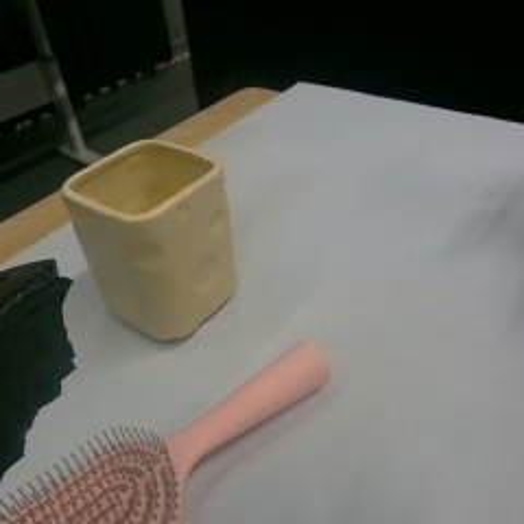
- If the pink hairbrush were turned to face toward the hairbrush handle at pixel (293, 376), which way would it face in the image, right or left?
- Right.
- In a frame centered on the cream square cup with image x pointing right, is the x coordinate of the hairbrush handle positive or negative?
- Positive.
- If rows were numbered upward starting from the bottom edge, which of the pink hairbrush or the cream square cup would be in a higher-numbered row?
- The cream square cup.
